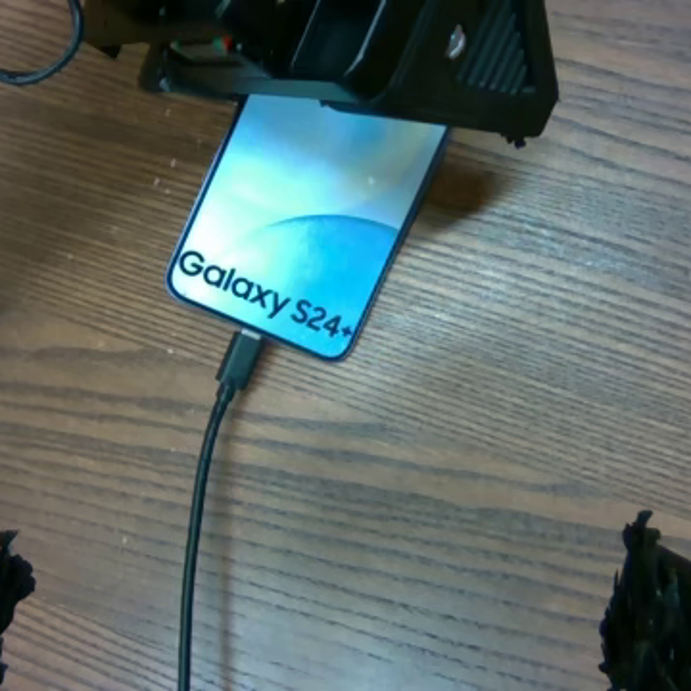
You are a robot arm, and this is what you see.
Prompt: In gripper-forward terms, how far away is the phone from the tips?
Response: 16.9cm

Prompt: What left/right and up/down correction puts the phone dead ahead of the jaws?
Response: Left 0.4cm; up 2.1cm

